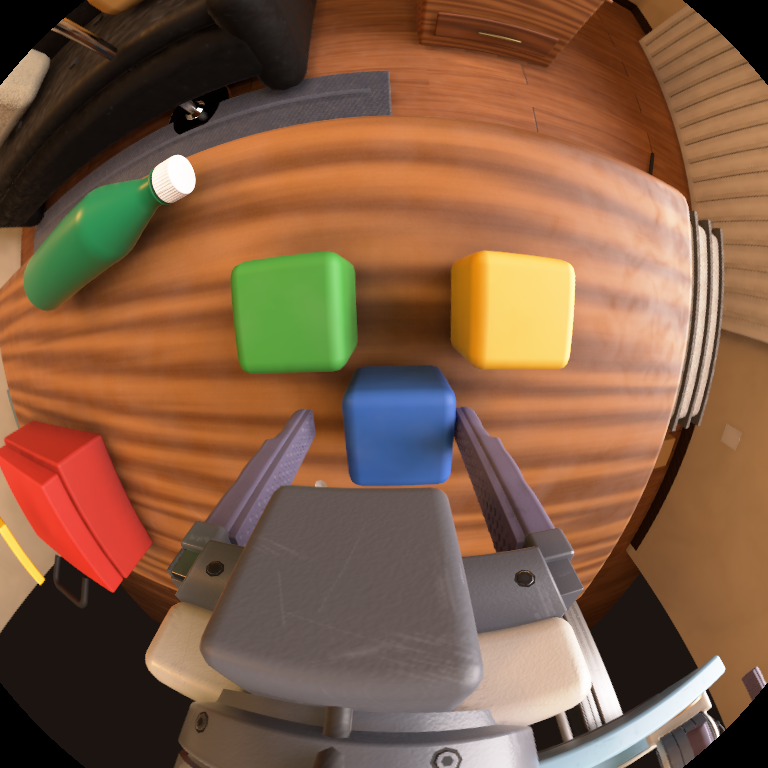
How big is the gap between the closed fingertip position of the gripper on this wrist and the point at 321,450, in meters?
0.079

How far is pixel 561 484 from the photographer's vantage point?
0.230 metres

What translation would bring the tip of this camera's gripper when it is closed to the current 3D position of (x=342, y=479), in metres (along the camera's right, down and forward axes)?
(-0.034, 0.056, 0.063)

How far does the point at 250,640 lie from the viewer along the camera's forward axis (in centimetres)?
2.0

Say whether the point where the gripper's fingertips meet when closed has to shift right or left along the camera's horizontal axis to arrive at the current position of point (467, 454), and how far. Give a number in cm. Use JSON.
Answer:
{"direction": "right", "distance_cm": 4.0}

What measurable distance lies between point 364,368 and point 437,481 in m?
0.083

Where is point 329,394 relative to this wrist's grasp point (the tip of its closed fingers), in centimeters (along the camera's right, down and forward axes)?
(-3.8, -1.4, 3.9)

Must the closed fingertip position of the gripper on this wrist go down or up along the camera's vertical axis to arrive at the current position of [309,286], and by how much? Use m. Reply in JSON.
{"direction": "up", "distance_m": 0.066}

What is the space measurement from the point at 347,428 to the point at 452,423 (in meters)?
0.055

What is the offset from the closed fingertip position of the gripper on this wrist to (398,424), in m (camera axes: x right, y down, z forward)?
(0.008, -0.001, -0.021)

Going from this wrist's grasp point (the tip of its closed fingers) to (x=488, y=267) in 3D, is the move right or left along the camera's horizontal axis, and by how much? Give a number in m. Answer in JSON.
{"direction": "right", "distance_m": 0.048}

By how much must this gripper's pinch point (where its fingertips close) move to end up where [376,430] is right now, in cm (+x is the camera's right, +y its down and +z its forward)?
(-0.3, 0.2, -1.9)

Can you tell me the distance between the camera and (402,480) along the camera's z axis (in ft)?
0.517

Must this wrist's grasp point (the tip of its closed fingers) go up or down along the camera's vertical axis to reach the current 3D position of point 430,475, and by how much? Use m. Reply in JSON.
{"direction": "down", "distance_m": 0.029}

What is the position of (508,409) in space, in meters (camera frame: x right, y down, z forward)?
(0.094, 0.019, 0.207)

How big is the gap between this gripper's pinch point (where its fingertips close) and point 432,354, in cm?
6.1

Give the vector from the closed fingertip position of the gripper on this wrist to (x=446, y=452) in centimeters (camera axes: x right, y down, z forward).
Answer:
(3.4, 1.5, -1.5)

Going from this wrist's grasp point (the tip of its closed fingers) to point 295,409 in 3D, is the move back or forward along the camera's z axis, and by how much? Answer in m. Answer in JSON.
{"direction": "forward", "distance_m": 0.044}

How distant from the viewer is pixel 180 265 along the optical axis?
0.177 metres

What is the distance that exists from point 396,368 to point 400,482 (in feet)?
0.230
